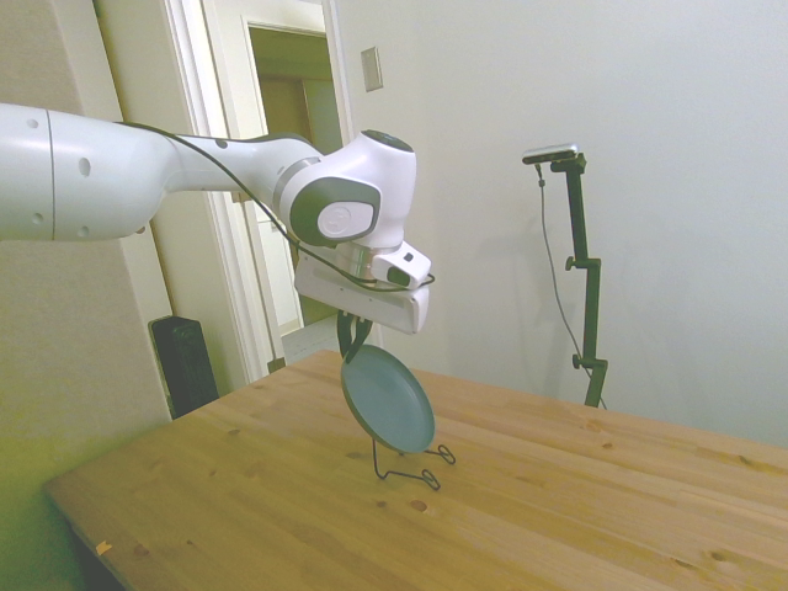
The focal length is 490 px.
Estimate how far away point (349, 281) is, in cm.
68.4
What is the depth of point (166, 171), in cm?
47.8
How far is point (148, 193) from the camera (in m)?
0.433
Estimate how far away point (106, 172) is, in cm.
39.6
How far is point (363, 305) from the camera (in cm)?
69.0
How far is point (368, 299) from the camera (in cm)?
68.3
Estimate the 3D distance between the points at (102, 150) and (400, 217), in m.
0.326
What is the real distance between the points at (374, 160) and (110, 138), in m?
0.263
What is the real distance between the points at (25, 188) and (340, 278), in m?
0.382
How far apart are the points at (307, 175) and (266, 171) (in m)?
0.075
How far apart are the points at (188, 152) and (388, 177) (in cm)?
22.0
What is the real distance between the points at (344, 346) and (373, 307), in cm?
9.9
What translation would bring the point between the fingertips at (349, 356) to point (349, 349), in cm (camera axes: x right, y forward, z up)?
0.1, -0.9, 1.3
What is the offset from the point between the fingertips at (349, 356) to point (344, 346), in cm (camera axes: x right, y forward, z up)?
-0.6, -2.0, 1.8
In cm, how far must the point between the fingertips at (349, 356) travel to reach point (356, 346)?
3.7
